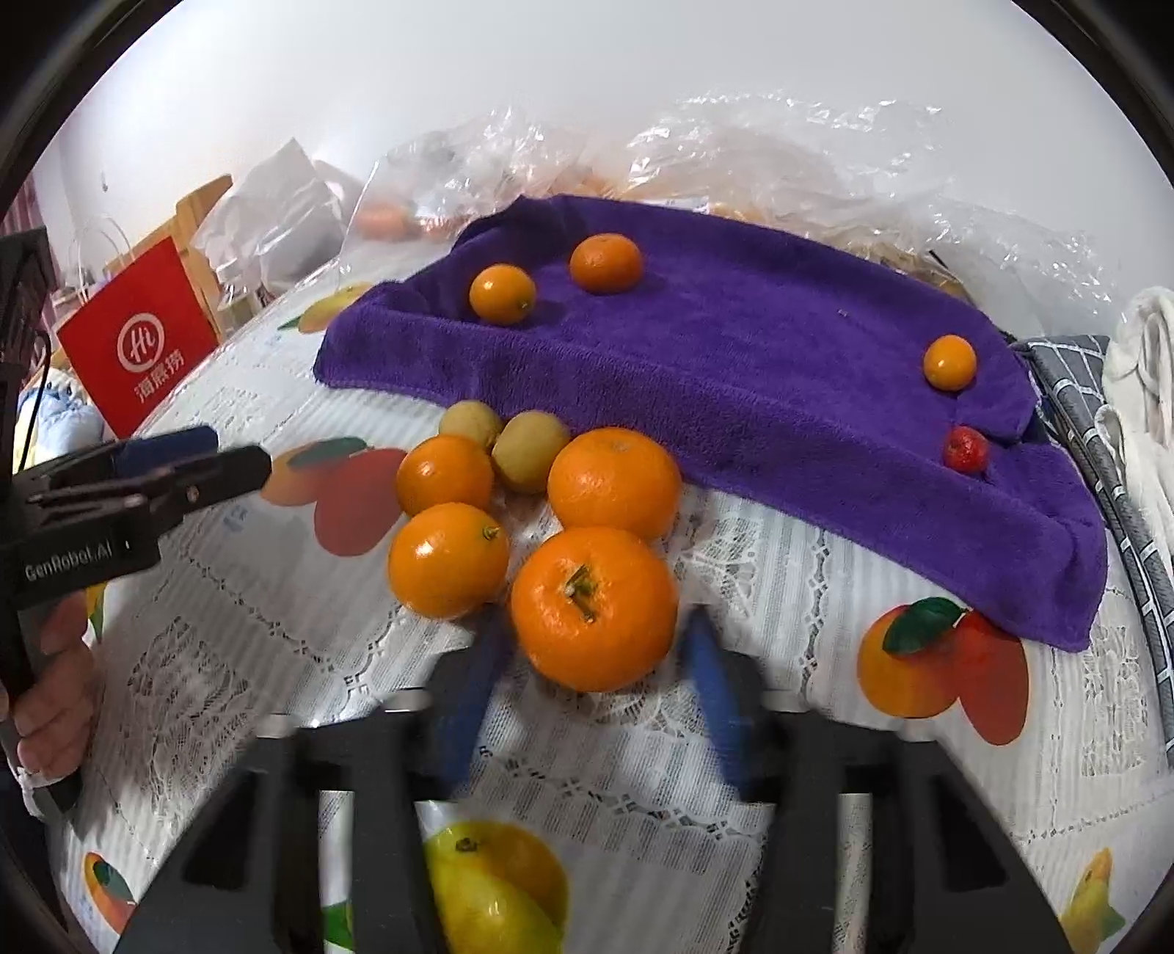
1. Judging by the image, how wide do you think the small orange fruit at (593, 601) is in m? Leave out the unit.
0.039
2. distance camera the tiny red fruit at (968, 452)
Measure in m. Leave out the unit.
0.146
